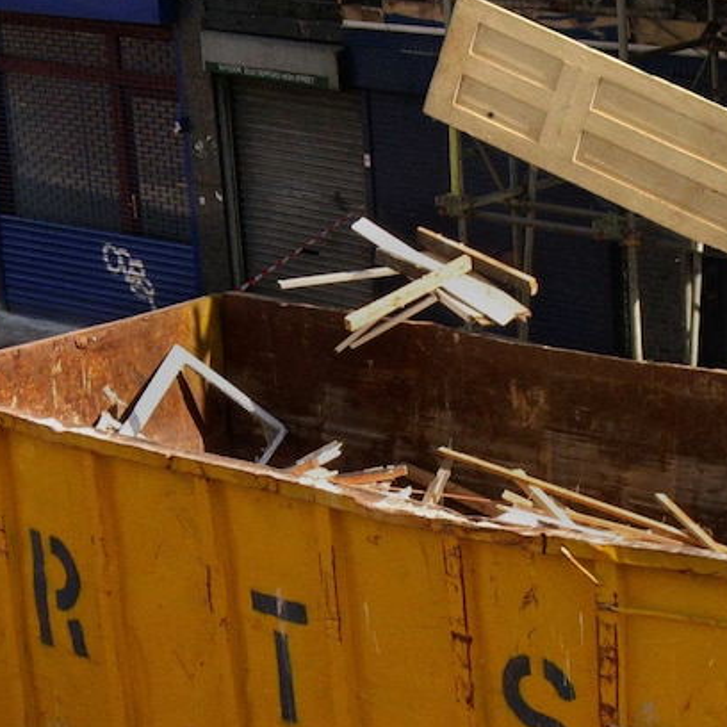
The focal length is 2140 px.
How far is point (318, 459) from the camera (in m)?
10.47
